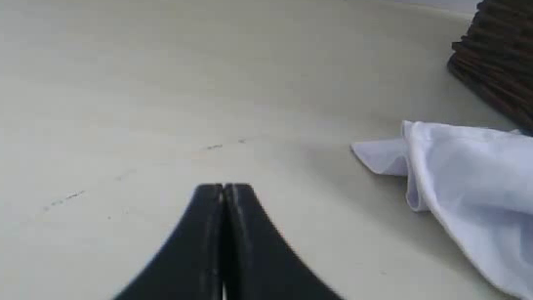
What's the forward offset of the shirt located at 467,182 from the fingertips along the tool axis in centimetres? 19.0 cm
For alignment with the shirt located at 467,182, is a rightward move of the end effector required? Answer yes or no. yes
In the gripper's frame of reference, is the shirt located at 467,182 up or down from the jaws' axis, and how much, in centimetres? 10.4 cm down
